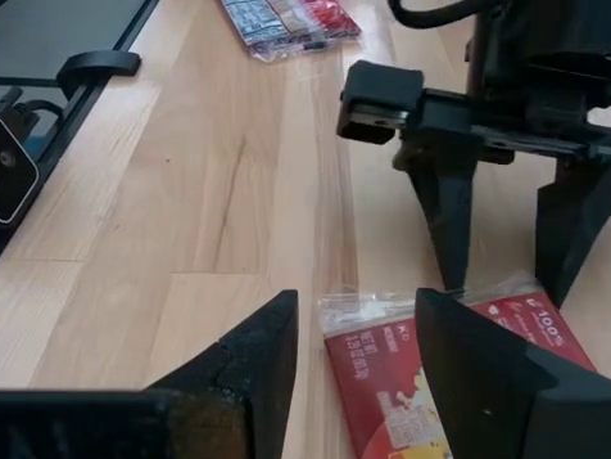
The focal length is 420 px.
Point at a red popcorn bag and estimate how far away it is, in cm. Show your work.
Pixel: (285, 27)
Edge pixels: (238, 30), (360, 30)
Size in the image = 360 - 238 = 122 px
True size ≈ 10.7 cm
Distance = focal length · true size / size in the image = 420 · 10.7 / 122 = 36.8 cm
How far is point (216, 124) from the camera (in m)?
0.286
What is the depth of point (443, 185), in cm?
19.4
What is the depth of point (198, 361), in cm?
6.6
